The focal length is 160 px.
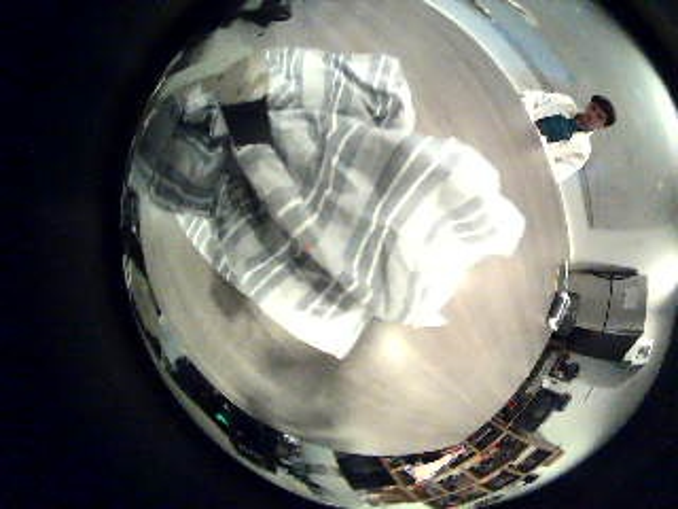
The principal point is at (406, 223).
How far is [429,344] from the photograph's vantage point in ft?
0.685

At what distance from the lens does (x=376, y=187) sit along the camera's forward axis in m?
0.113

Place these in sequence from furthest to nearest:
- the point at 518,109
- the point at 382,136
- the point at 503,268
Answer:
the point at 518,109 > the point at 503,268 > the point at 382,136

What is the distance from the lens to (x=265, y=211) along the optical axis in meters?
0.117

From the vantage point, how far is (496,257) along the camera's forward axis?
0.285 metres

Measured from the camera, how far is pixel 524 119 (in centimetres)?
45.6

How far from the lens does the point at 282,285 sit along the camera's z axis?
0.118 m

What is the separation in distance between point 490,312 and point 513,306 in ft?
0.344

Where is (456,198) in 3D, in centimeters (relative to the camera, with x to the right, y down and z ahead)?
(3.5, -1.8, 10.8)

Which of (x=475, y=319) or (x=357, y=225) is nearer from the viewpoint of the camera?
(x=357, y=225)

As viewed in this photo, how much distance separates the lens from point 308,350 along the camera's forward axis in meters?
0.139

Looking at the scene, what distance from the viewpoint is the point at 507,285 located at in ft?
0.991

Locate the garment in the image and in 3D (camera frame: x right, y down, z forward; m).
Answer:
(350, 202), at (-0.041, -0.016, 0.113)

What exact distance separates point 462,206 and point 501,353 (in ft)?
1.455

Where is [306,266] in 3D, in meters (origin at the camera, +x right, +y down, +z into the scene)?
(-0.094, 0.039, 0.130)

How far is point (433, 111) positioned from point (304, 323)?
349mm

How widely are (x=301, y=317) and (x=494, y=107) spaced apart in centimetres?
59.3

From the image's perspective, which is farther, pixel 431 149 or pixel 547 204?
pixel 547 204
